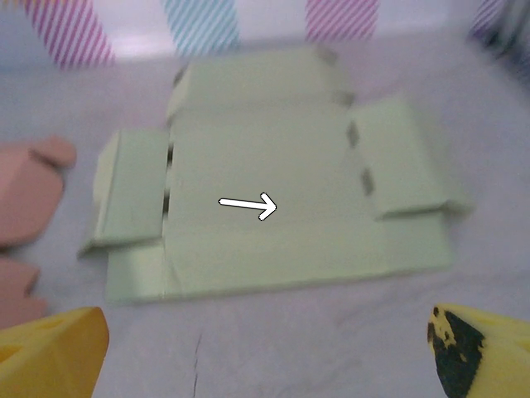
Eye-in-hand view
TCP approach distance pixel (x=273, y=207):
13.3 cm.
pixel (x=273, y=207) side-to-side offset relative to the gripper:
0.7 cm to the right.
